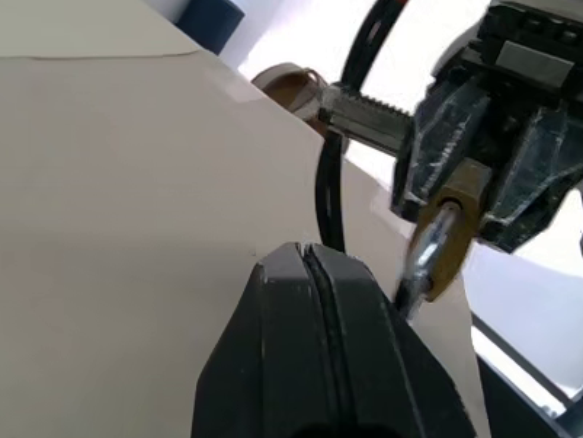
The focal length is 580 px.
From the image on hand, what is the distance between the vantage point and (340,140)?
0.20 metres

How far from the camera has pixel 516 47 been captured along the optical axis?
15.6 cm

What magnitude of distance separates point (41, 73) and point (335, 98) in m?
0.25

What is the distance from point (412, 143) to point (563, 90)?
0.05 meters

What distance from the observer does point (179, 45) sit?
632 mm

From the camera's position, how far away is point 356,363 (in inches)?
2.55

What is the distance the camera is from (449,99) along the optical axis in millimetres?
153

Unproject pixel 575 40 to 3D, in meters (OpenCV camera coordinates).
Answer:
(0.073, -0.046, 0.153)

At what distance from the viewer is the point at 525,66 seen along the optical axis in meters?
0.16

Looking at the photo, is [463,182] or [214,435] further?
[463,182]

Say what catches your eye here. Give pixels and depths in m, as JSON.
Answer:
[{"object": "small silvery key", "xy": [419, 268], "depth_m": 0.116}, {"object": "padlock", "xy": [455, 249], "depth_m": 0.120}]

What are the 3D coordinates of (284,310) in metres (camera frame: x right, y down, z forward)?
(-0.001, 0.012, 0.072)

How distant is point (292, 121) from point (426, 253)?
56.2 centimetres

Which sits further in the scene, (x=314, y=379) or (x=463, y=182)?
(x=463, y=182)

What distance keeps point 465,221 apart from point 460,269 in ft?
0.03

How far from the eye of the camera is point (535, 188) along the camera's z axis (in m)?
0.13

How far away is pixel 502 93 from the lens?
0.16 meters
